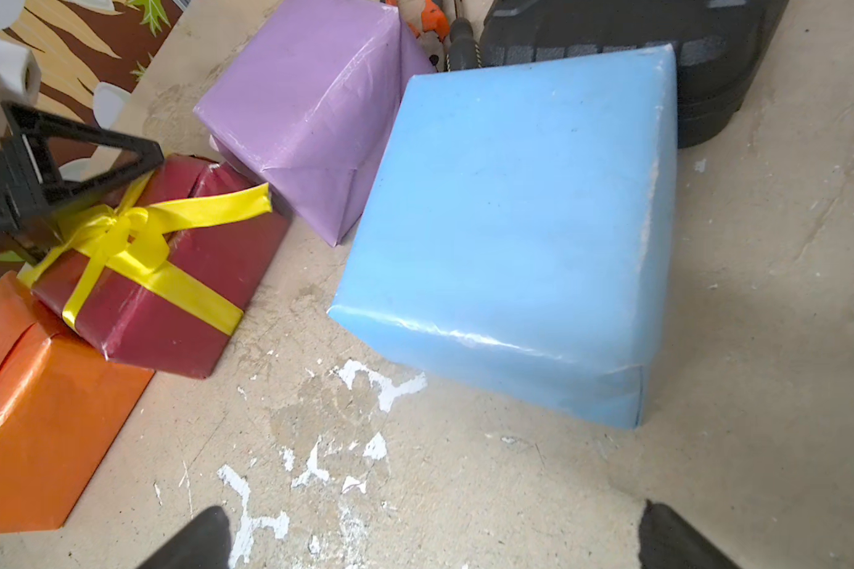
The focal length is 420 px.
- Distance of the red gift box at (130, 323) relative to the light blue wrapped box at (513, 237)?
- Approx. 9.7 in.
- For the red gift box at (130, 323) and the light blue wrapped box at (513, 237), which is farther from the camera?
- The red gift box.
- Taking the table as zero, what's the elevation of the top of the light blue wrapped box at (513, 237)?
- Approx. 3.1 in.
